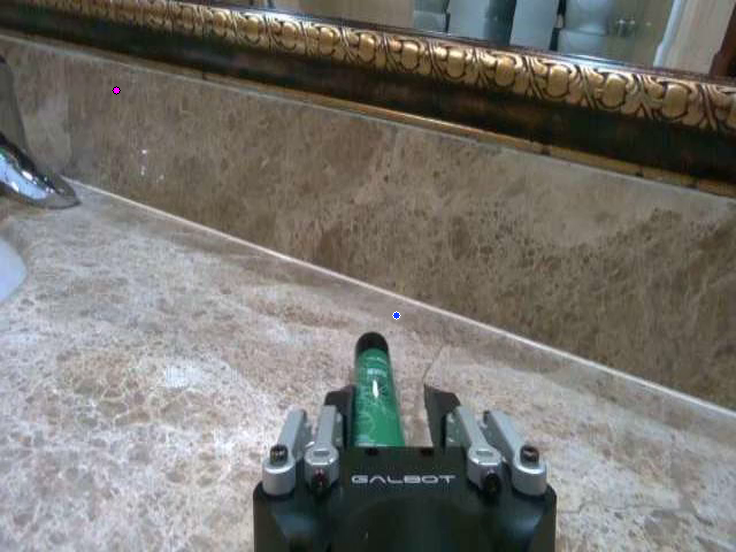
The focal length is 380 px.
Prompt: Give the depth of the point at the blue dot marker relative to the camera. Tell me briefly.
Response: 348 millimeters, roughly.

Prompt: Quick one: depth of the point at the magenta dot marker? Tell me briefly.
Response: Approximately 449 millimeters.

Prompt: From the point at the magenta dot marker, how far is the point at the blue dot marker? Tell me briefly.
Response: 398 millimeters

